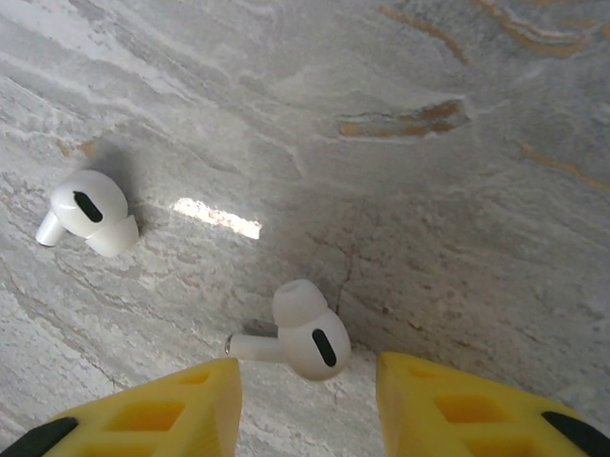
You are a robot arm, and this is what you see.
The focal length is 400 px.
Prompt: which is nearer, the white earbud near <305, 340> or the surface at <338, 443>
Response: the white earbud near <305, 340>

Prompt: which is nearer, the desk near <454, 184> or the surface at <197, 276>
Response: the desk near <454, 184>

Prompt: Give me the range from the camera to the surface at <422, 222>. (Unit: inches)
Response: 3 in

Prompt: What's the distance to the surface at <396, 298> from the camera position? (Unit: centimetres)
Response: 9 cm

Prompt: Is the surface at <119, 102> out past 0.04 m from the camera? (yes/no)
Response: yes

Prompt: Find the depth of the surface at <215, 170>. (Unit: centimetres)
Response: 9 cm

